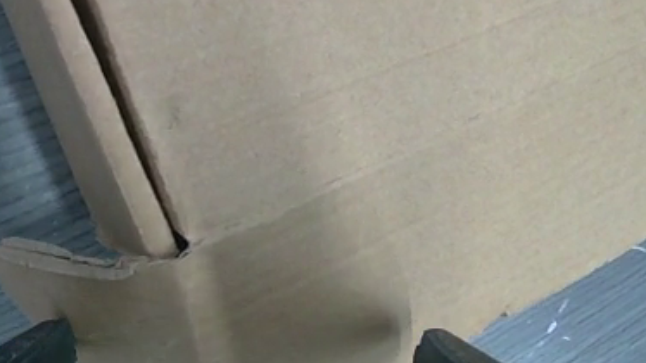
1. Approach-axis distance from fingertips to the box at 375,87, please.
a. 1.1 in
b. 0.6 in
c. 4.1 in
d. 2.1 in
a
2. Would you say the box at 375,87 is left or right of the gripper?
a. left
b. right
b
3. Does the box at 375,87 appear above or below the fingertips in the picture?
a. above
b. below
a
